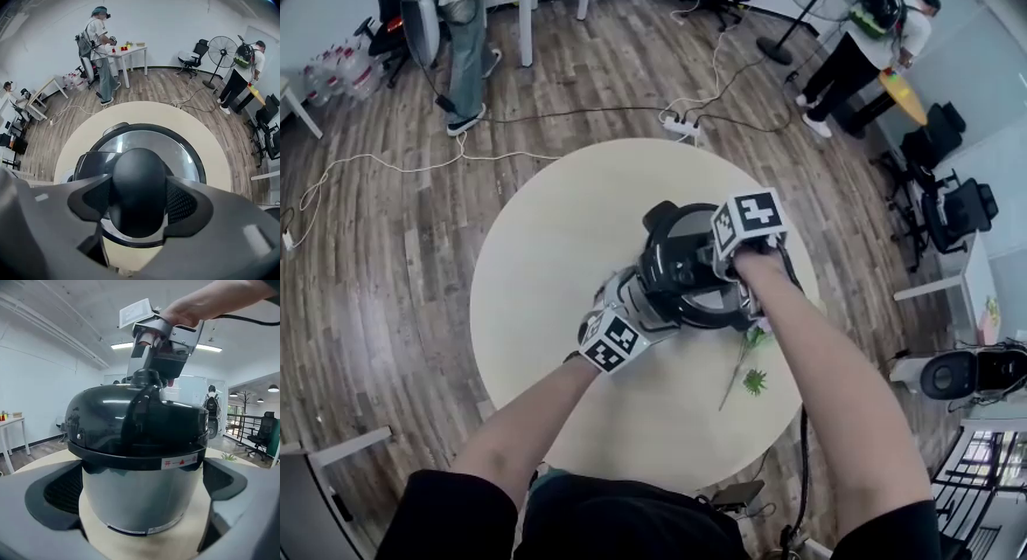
So how far away from us is the spot at pixel (90, 383) in this picture? Report lengths in meters. Format: JSON
Answer:
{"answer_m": 3.55}
depth of the spot at pixel (223, 437)
Report lengths in meters. Format: JSON
Answer:
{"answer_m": 3.01}
How much distance separates the camera from the spot at pixel (71, 359)? Report lengths in meters. Format: JSON
Answer:
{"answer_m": 2.38}
What's the depth to the spot at pixel (217, 454)? Report lengths in meters. Format: JSON
Answer:
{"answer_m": 0.39}
Determine whether the spot at pixel (78, 371) is positioned farther from the camera than the spot at pixel (114, 359). Format: JSON
Answer:
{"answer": false}
what depth is the spot at pixel (80, 371) at
Report lengths in meters. Format: JSON
Answer:
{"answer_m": 2.93}
